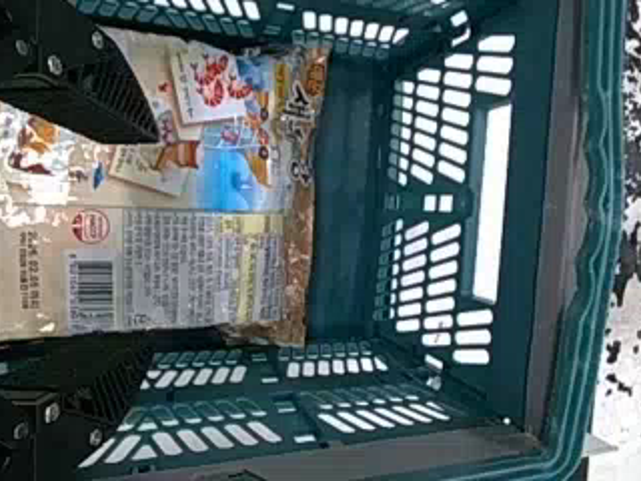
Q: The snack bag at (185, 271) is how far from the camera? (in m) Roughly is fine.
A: 0.21
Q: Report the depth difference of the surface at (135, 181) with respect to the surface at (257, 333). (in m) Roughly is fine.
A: -0.05
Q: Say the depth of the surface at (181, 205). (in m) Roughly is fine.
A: 0.21
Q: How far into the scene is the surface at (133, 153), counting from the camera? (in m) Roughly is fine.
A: 0.20
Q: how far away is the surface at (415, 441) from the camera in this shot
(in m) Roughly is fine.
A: 0.17
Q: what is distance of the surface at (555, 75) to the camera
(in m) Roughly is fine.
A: 0.16
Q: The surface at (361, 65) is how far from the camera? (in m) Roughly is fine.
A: 0.29
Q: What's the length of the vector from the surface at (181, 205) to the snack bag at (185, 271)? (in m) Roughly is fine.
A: 0.03
